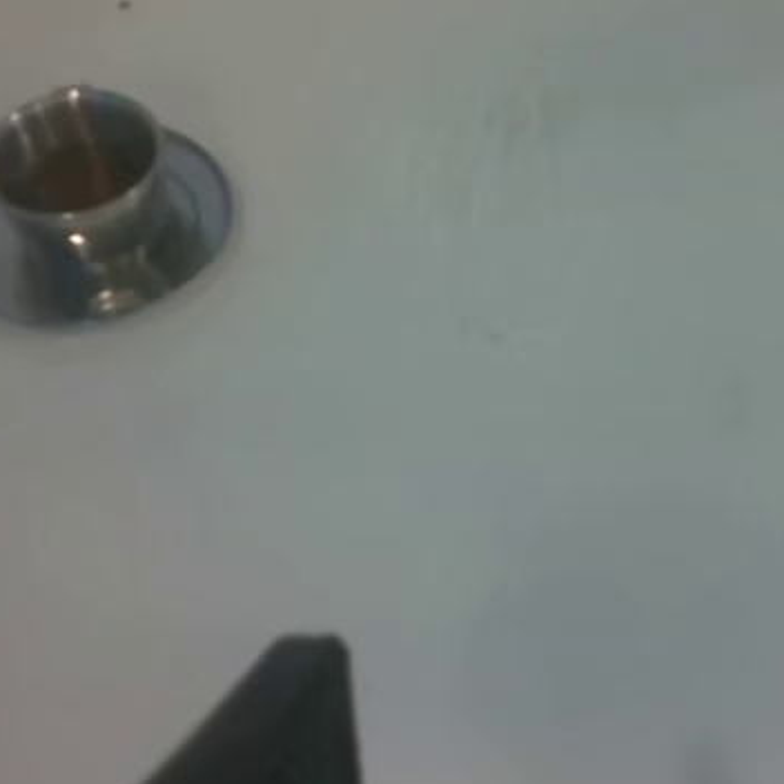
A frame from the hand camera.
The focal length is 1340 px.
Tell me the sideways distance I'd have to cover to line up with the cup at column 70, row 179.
6.2 inches left
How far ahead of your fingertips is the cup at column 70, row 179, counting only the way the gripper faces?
13.1 inches
